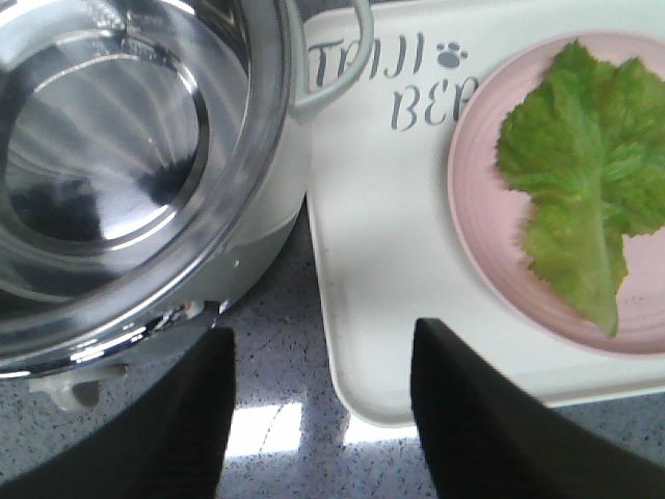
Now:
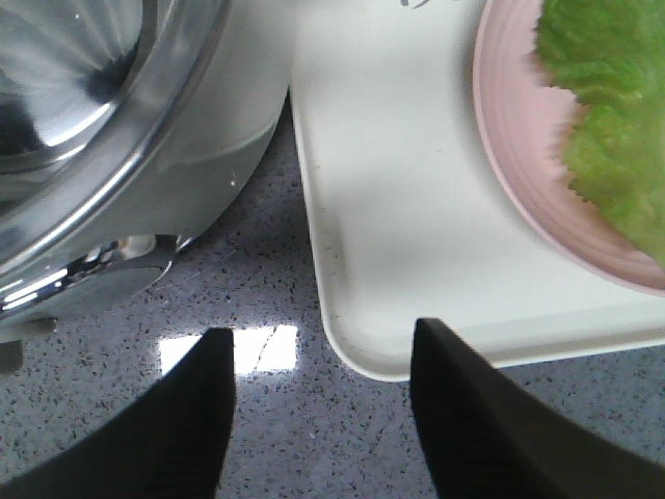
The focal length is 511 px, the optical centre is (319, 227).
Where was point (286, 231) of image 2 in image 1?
[301, 302]
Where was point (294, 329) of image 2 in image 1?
[307, 384]
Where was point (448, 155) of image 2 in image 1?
[432, 242]
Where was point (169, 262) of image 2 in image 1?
[214, 322]
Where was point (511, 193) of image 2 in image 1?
[481, 273]
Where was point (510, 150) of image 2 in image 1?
[481, 238]
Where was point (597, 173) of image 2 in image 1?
[548, 257]
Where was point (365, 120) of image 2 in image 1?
[365, 213]
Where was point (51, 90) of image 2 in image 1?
[122, 191]
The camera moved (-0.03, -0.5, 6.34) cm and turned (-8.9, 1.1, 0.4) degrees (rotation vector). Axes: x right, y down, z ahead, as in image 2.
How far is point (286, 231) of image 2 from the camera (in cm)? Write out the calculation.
Same point in image 1: (301, 302)
Lens distortion: small
Without the rotation = (301, 302) rotated by (8.9, -1.1, -0.4) degrees = (292, 222)
Parallax in y = 222 − 231 = -9 px, too small to triangulate
Depth by eye ≈ 25.8 cm
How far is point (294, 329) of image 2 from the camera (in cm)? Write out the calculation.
Same point in image 1: (307, 384)
Lens distortion: small
Without the rotation = (307, 384) rotated by (8.9, -1.1, -0.4) degrees = (299, 301)
Parallax in y = 301 − 329 = -28 px
Pixels from centre = 301 − 227 = 74 px
Depth = (focal length × move down − pixels from centre × move ahead) / parallax = (511 × (-0.5) − 74 × 6.34) / (-28) = (-255.5 − 469.16) / (-28) = -724.66 / (-28) = 25.9 cm
